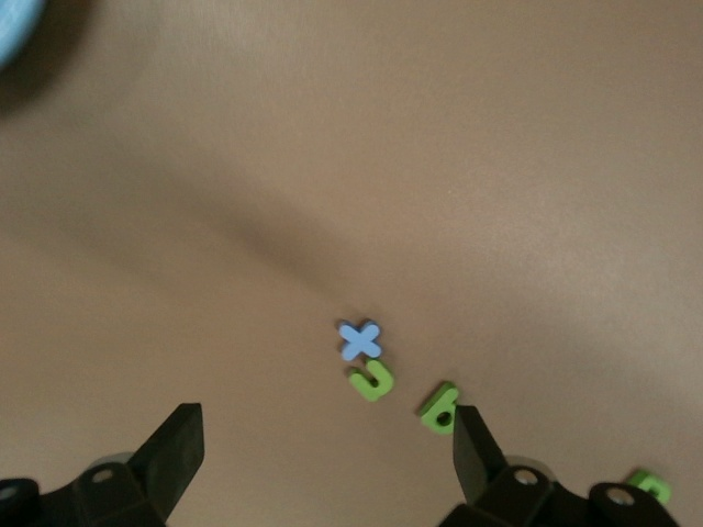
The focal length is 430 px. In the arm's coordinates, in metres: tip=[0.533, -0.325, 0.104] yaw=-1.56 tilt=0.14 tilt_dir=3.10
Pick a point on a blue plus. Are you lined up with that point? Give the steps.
Blue plus: at (359, 339)
Going straight down, the gripper lands at: (339, 330)
Error right in the picture ≈ 0.013 m
Error up in the picture ≈ -0.006 m
Picture right, in the arm's axes = (cos(yaw), sin(yaw)) = (cos(-1.56), sin(-1.56)) = (0.011, -1.000)
Picture up, in the arm's axes = (-sin(yaw), cos(yaw)) = (1.000, 0.011)
Move = error right × picture right + error up × picture up = 0.013 × (0.011, -1.000) + (-0.006) × (1.000, 0.011) = (-0.006, -0.013) m
New position = tip + move = (0.533, -0.325) + (-0.006, -0.013) = (0.527, -0.338) m
Distance to move = √((-0.006)² + (-0.013)²) = 0.014 m
Lined up (within 0.02 m)? 0.014 < 0.02, so yes
